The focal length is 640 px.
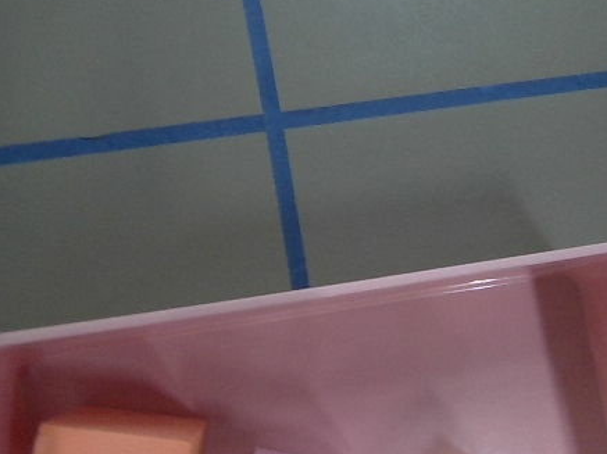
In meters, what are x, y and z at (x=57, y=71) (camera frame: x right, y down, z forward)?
(-0.131, -0.084, 0.356)

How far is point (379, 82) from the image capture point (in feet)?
1.19

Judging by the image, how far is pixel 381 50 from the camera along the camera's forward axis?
0.36 meters

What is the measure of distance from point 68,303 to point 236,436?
11.0 cm

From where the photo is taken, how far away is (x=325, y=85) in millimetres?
361

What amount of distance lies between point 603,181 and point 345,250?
0.514 feet

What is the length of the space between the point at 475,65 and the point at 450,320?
0.15 m

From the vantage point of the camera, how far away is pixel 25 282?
0.34 metres

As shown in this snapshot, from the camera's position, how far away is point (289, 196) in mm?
353

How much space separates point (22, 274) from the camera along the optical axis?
342mm

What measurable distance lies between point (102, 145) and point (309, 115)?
0.11 metres

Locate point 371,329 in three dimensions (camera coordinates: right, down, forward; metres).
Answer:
(0.036, 0.055, 0.342)

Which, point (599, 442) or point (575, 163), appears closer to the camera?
point (599, 442)

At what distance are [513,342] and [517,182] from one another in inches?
3.54

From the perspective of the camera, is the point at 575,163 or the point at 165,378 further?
the point at 575,163

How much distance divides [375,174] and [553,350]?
0.449ft

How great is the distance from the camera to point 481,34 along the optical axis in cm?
36.9

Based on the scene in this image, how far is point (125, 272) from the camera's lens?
345mm

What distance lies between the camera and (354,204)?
0.35 metres

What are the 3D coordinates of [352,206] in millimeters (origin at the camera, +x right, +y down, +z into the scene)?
(27, -12, 354)
